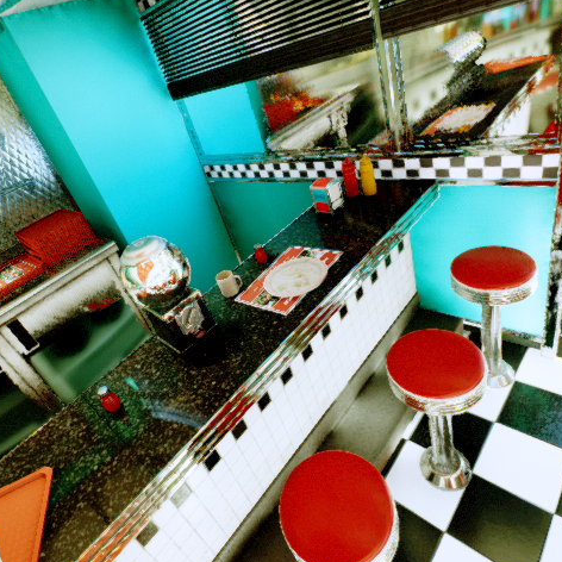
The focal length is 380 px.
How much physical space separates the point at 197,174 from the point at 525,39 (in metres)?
2.63

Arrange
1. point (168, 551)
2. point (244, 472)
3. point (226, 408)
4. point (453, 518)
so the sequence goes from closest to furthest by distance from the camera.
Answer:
point (226, 408) → point (168, 551) → point (244, 472) → point (453, 518)

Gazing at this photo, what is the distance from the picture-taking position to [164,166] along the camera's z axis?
10.8 feet

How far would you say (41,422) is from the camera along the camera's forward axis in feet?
9.17

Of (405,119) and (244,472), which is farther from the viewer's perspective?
(405,119)

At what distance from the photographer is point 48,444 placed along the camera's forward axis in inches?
52.8

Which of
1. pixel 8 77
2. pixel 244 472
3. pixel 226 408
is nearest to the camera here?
pixel 226 408

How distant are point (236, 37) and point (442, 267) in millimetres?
2023

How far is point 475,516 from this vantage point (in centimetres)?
187

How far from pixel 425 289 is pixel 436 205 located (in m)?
0.69

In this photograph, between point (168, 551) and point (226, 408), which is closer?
point (226, 408)

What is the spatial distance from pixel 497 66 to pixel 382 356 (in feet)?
5.52

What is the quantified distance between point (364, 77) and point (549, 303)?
1617 millimetres

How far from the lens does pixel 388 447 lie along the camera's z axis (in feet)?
7.03

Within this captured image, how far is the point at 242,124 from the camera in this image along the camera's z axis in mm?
2988

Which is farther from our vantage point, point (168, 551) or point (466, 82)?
point (466, 82)

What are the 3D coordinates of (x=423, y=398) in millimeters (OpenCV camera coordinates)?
(540, 448, 1520)

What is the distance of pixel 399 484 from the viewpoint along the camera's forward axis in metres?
2.06

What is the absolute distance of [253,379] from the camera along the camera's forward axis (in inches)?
53.2

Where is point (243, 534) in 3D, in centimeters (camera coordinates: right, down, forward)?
(-18, 118, 181)

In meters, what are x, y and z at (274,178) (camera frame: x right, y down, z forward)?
(-0.06, -0.83, 3.06)

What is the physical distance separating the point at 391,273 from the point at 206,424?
63.2 inches

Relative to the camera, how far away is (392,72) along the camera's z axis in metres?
2.04
